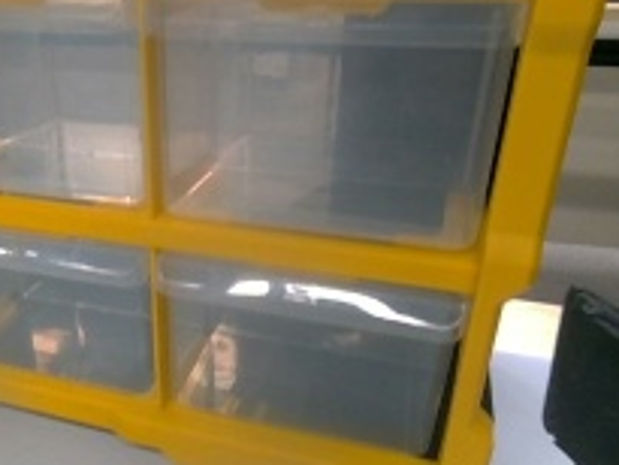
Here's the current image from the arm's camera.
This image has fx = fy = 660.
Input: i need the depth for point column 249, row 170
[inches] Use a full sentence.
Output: In this image, the depth of point column 249, row 170 is roughly 9.5 inches.
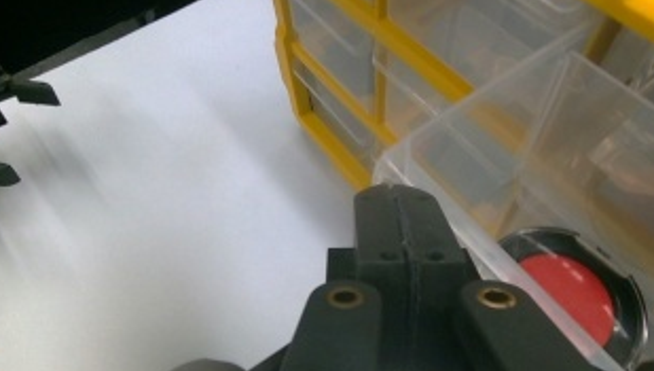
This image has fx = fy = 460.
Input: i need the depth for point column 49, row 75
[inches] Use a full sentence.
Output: In this image, the depth of point column 49, row 75 is roughly 23.5 inches.
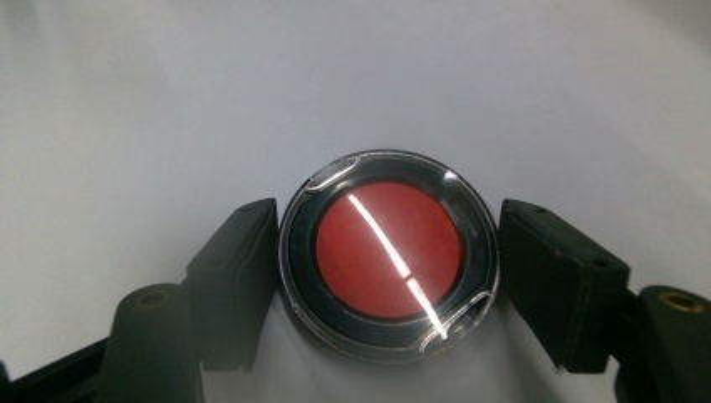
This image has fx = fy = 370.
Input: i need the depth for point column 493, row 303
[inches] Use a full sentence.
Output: In this image, the depth of point column 493, row 303 is roughly 3.5 inches.
